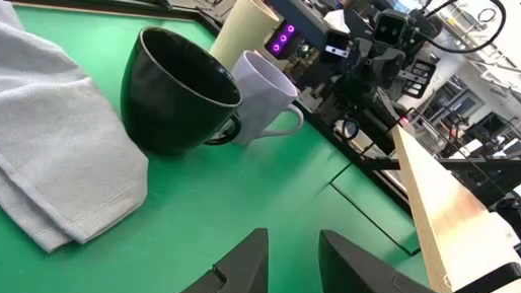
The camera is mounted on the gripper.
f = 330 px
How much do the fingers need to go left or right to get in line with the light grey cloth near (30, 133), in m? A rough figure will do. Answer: It's 0.18 m to the left.
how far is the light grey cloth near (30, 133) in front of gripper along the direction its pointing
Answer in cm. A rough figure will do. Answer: Still 14 cm.
